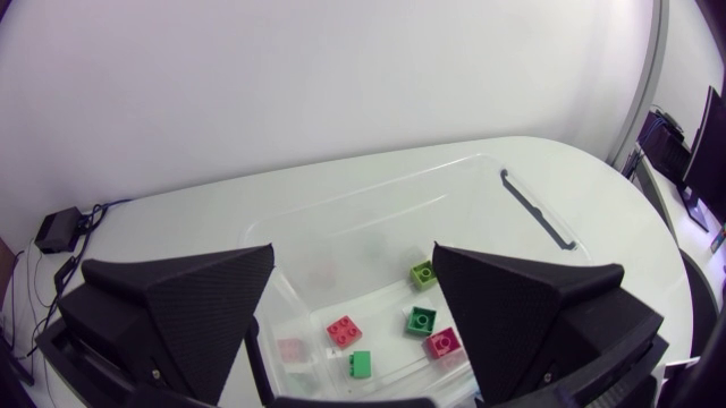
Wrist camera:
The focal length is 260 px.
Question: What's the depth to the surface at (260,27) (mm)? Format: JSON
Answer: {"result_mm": 341}

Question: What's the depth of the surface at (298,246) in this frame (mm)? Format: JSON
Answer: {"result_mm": 230}

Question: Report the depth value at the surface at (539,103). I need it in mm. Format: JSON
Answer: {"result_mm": 589}

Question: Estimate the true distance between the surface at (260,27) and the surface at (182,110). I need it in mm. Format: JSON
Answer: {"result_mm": 212}

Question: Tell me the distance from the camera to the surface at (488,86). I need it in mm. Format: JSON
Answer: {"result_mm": 520}

